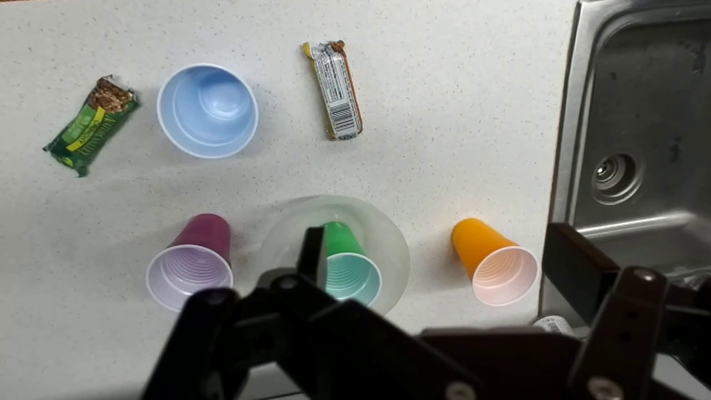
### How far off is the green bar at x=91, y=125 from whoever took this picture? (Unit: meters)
0.472 m

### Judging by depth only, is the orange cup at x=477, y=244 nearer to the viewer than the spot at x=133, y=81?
no

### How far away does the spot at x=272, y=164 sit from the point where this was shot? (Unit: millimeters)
540 mm

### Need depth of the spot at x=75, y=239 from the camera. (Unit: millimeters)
536 mm

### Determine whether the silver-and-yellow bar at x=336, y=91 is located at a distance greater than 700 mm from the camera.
no

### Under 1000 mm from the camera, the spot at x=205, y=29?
yes

